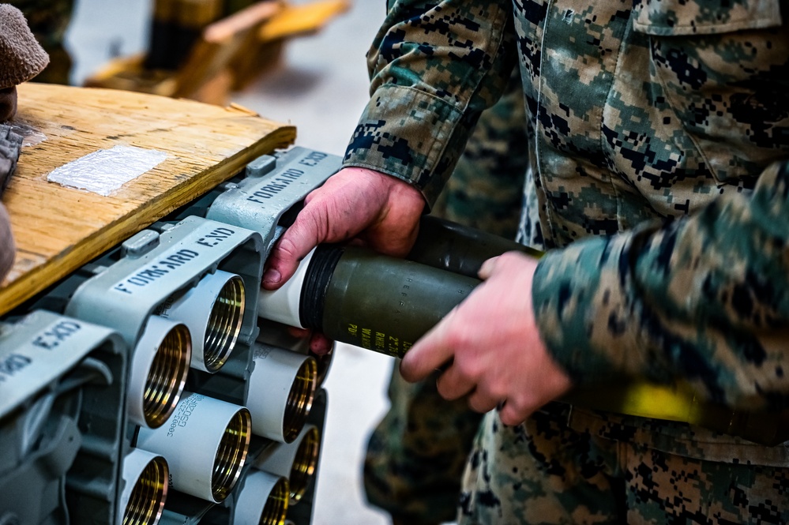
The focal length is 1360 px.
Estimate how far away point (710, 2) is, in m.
0.954
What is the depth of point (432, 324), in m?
1.029
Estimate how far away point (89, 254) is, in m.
0.953
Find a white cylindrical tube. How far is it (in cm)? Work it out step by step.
Pixel: (202, 445)
Endpoints: (179, 402), (228, 493)
Span in the image = √((228 − 179)² + (493 − 402)²) = 103 px
Real span ≈ 7.8 cm
Depth = focal length × real span / span in the image = 1360 × 7.8 / 103 = 103.0 cm
